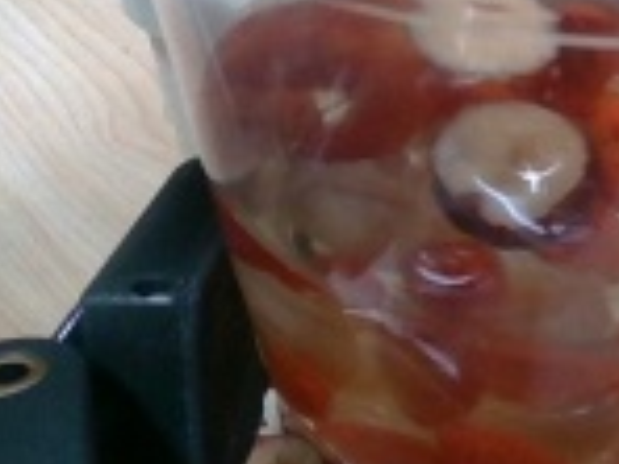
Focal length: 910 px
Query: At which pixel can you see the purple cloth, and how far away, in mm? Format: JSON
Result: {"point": null, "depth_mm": null}
Query: What's the depth of point 127,52 in this frame in mm? Format: JSON
Result: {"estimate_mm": 466}
Query: Find the cup. Give the pixel, then the depth in mm. Format: JSON
Result: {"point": [570, 2], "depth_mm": 52}
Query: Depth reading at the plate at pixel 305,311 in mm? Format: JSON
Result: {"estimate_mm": null}
